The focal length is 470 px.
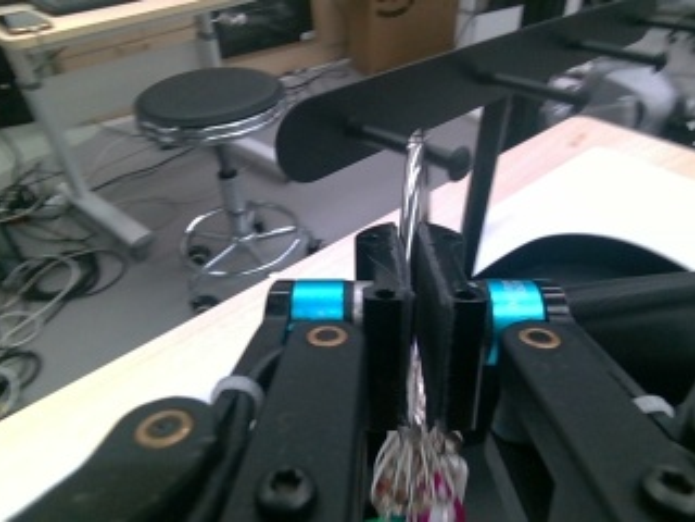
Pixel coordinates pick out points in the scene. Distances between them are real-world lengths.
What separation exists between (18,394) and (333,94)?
1.228 m

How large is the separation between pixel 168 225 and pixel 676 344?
59.43 inches

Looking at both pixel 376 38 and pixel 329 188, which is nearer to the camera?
pixel 329 188

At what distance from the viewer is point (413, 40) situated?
7.760 ft

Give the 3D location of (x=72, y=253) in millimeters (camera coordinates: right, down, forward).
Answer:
(-817, -23, 1429)

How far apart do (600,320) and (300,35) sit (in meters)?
2.672

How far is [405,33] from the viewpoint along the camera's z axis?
7.644 feet

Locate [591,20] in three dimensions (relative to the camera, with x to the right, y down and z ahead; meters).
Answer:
(0.111, -0.109, 0.208)

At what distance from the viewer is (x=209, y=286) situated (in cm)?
127.9

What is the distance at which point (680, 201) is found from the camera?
42.4cm

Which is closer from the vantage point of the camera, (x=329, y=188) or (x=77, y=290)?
(x=77, y=290)

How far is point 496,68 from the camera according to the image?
0.581 feet

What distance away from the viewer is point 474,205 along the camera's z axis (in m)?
0.241

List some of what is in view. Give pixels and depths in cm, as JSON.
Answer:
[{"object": "hook rack", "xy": [470, 83], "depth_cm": 17.0}]

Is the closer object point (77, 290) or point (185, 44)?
point (77, 290)

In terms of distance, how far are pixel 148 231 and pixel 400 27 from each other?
163.0 cm

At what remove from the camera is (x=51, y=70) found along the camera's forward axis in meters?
1.445

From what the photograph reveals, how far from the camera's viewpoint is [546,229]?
401mm
